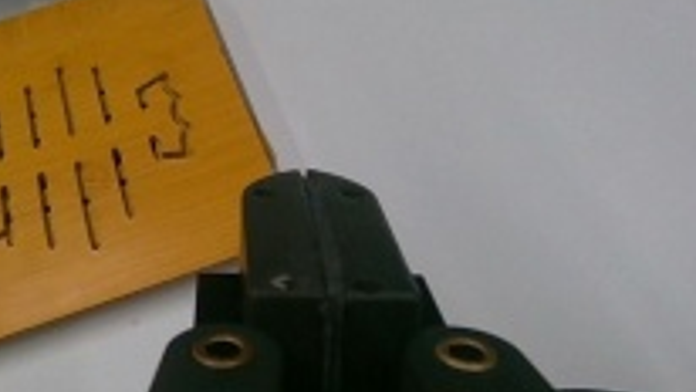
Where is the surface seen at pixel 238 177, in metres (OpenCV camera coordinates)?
(-0.040, -0.007, 0.262)

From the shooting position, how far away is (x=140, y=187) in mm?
262

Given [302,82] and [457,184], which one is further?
[302,82]

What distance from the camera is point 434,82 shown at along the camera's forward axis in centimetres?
29.9

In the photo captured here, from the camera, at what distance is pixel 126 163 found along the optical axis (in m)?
0.27

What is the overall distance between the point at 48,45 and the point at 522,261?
21.5 centimetres

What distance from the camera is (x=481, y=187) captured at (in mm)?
270

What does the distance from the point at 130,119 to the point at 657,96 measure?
0.20m

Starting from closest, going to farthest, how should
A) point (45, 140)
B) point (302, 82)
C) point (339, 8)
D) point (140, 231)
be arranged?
point (140, 231) < point (45, 140) < point (302, 82) < point (339, 8)

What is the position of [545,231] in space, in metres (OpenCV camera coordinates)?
(0.064, 0.012, 0.259)

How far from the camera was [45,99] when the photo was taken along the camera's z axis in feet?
0.95

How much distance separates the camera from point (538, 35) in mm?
310

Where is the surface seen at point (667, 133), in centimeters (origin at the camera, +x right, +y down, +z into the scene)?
(11.1, -2.2, 28.0)

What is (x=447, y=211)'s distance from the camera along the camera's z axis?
265 millimetres

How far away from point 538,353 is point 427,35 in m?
0.14

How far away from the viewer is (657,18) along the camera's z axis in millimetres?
312

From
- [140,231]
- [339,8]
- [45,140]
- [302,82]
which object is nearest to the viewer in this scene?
[140,231]

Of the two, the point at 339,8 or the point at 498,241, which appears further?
the point at 339,8

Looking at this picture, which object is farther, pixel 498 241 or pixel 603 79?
pixel 603 79

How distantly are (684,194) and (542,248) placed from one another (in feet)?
0.17

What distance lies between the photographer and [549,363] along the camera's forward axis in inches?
9.15

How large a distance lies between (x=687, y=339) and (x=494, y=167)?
8.1cm

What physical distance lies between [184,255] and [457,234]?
93 millimetres
